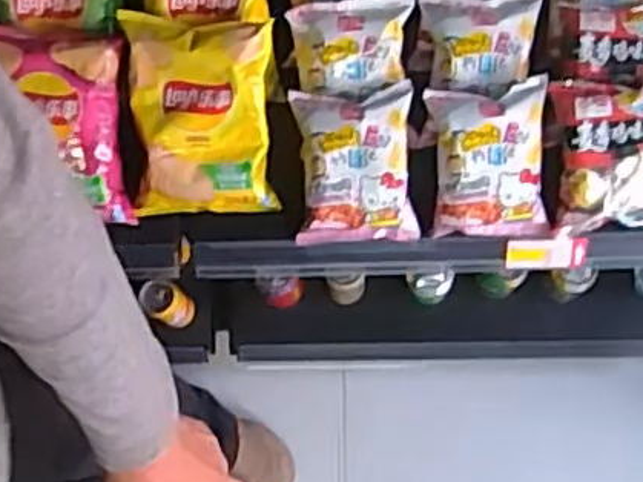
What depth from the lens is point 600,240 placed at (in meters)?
1.007

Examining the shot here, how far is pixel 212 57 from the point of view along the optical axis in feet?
3.144

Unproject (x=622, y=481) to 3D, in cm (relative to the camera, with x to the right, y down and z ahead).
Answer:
(44.2, 35.3, 128.9)

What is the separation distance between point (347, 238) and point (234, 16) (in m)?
0.271

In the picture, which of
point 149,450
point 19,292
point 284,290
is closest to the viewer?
point 19,292

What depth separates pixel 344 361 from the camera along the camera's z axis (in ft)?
4.305

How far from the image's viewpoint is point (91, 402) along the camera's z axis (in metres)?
0.504

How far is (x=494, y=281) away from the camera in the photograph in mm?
1220

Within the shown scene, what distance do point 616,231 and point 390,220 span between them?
0.836 feet

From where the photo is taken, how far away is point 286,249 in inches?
40.44

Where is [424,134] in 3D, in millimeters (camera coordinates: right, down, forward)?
(118, -121, 1029)

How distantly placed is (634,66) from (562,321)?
44.1 centimetres

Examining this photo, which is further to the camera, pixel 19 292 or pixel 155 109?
pixel 155 109

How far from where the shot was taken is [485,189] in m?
0.978

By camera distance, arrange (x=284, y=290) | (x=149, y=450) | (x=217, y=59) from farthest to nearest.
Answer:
(x=284, y=290) > (x=217, y=59) > (x=149, y=450)

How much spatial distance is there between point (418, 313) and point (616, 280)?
30.1 centimetres

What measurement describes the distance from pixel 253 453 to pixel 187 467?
721 mm

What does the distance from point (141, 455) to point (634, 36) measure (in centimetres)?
70.9

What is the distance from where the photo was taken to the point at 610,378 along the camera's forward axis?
1.357m

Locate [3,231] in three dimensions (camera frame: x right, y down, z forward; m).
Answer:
(-0.139, -0.004, 0.403)

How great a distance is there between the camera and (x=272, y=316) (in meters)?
1.346

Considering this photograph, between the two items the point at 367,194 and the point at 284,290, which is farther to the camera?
the point at 284,290
